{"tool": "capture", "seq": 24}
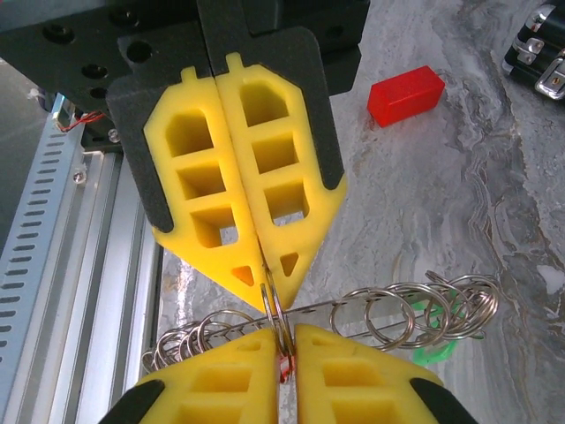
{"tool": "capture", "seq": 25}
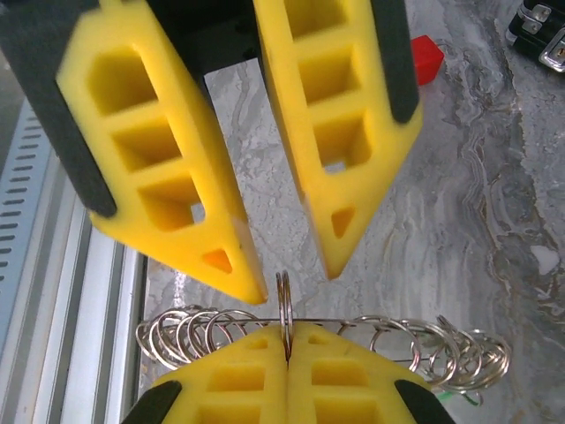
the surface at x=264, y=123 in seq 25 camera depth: 307 mm
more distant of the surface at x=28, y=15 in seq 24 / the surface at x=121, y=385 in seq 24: the surface at x=121, y=385 in seq 24
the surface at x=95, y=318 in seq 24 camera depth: 256 mm
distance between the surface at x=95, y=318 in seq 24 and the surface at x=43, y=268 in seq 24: 67 mm
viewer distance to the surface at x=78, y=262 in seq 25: 264 mm
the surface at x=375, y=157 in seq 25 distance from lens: 68 mm
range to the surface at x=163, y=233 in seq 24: 87 mm
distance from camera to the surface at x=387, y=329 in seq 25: 223 mm
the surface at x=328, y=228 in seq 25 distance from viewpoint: 71 mm
